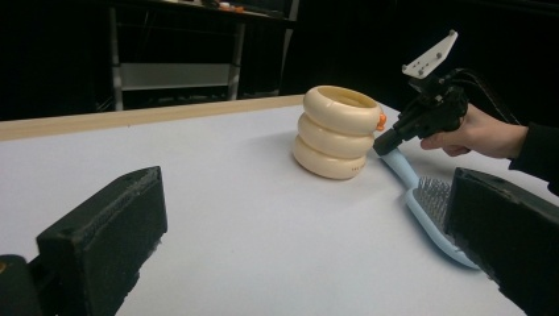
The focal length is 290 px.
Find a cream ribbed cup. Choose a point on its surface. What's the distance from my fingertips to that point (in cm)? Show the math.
Where the fingertips would meet: at (303, 176), depth ≈ 11.4 cm
Cream ribbed cup: at (340, 120), depth ≈ 33.0 cm
Ahead = object depth − fingertip depth = 33.0 − 11.4 = 21.6 cm
Right of the fingertips ≈ 6.1 cm
Down from the fingertips ≈ -5.1 cm
Total distance = √(ahead² + right² + down²) = √(21.6² + 6.1² + (-5.1)²) = 23.0 cm
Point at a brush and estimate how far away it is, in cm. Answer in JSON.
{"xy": [427, 188], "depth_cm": 36.1}
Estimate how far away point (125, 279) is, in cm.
6.6
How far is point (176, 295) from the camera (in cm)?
19.9
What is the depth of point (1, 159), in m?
0.283
